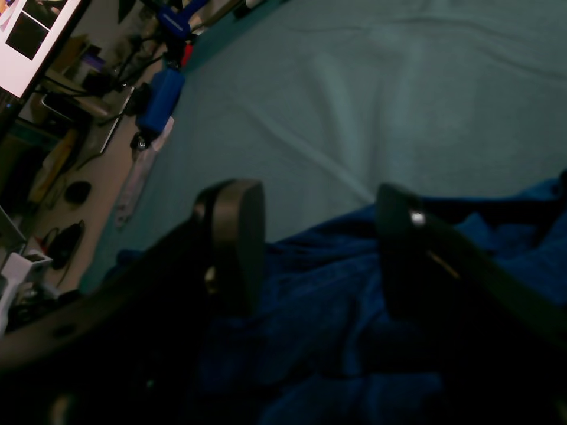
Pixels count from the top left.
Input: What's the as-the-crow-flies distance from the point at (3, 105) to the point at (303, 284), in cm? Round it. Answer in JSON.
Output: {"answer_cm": 103}
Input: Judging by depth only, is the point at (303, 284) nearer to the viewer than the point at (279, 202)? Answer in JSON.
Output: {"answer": true}
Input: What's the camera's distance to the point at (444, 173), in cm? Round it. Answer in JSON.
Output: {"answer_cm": 20}
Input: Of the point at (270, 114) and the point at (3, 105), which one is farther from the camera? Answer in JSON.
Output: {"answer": "point at (3, 105)"}
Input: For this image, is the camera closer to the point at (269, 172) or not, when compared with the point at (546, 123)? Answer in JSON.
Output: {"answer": false}
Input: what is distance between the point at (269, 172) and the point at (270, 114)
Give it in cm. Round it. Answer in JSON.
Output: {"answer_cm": 8}
